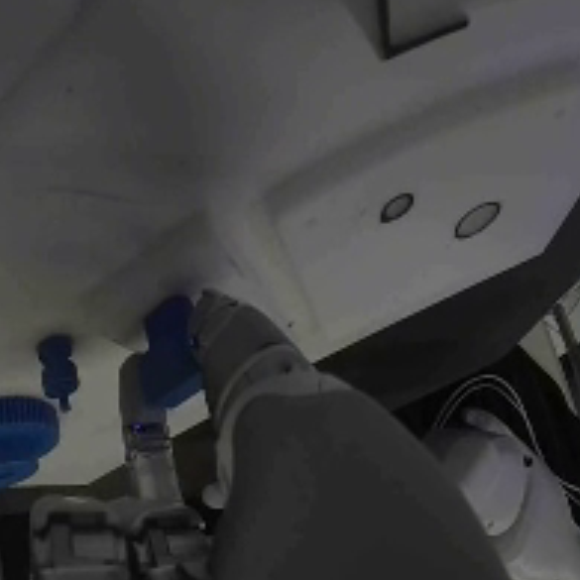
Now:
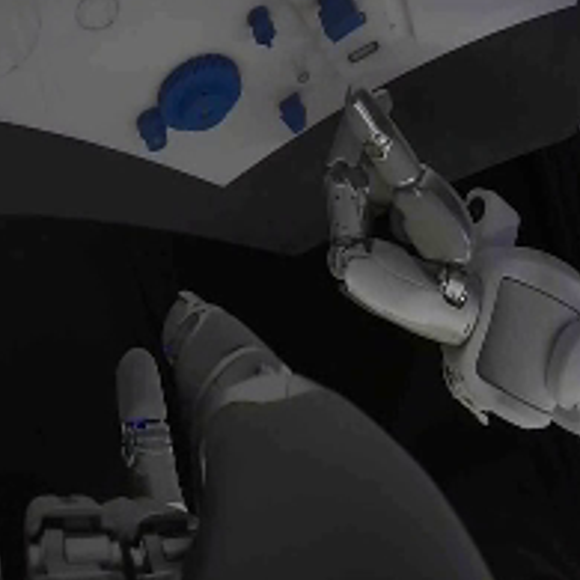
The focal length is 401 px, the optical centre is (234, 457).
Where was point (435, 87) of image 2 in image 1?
[353, 364]
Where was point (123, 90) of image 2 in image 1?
out of view
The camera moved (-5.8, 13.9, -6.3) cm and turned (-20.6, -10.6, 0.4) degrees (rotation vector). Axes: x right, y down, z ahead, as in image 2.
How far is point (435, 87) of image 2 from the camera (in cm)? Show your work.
In image 1: (353, 364)
Lens distortion: too large to triangulate
Estimated depth ≈ 31.1 cm
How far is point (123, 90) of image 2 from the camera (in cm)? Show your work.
In image 1: out of view, so can't triangulate
Estimated depth ≈ 22.0 cm
